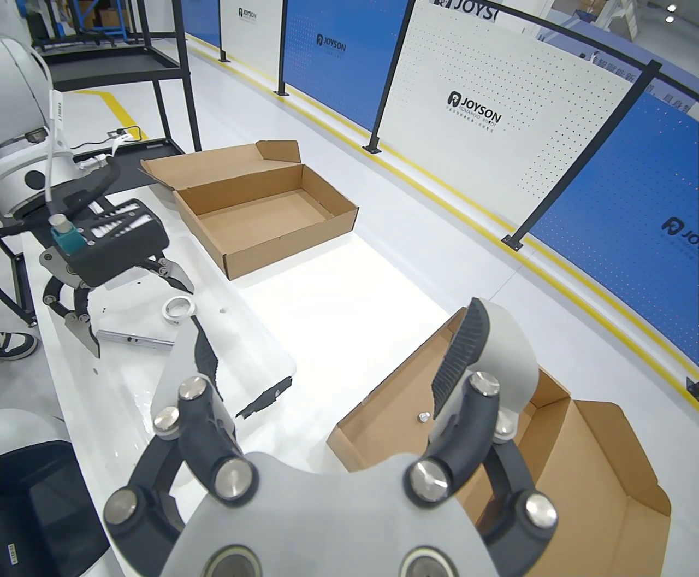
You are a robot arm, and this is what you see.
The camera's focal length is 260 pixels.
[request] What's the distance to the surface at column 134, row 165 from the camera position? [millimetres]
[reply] 816 millimetres, roughly.
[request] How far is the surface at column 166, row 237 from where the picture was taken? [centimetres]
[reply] Roughly 21.1 centimetres from the viewpoint.
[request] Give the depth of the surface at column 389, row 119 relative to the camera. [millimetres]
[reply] 1841 millimetres.
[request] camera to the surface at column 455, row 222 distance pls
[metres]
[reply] Close to 1.670 metres.
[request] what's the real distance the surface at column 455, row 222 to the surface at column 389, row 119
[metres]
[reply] That's roughly 0.899 metres.
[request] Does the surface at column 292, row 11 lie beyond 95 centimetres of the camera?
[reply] yes
